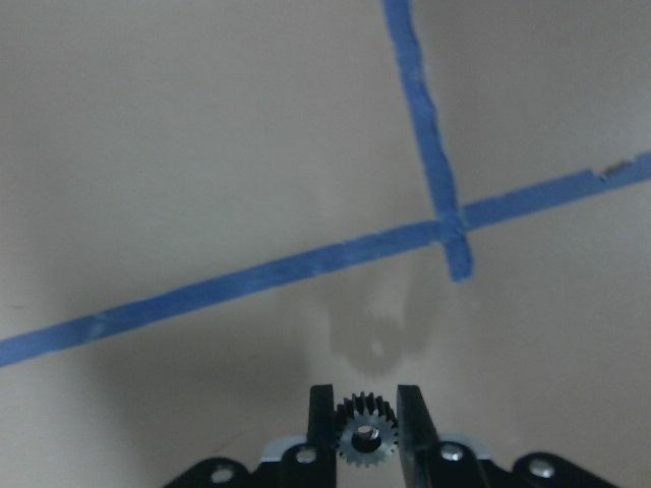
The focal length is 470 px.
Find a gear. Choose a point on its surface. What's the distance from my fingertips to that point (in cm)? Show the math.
Where the fingertips would meet: pixel (364, 415), depth ≈ 16.0 cm
Gear: pixel (367, 427), depth ≈ 16.3 cm
Forward = object depth − fingertip depth = 16.3 − 16.0 = 0.3 cm
Right of the fingertips ≈ 0.1 cm
Down from the fingertips ≈ 0.5 cm
Straight-line distance = √(forward² + right² + down²) = √(0.3² + 0.1² + 0.5²) = 0.6 cm
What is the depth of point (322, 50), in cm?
16.0
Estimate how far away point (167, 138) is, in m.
0.17
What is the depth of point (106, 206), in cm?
17.0
